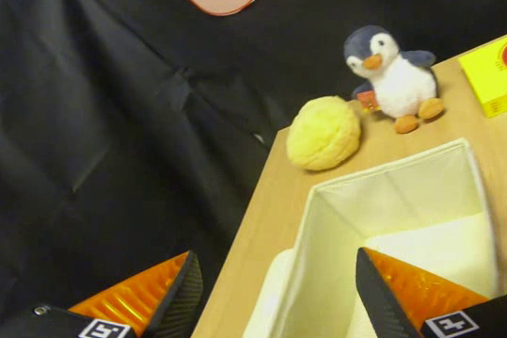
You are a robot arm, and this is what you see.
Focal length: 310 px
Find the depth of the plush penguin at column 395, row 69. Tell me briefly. Looks like 20.3 inches.
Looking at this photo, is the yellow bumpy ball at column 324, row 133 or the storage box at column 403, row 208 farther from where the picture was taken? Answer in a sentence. The yellow bumpy ball, it's more distant.
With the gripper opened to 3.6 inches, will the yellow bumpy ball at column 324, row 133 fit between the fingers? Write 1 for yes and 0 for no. 0
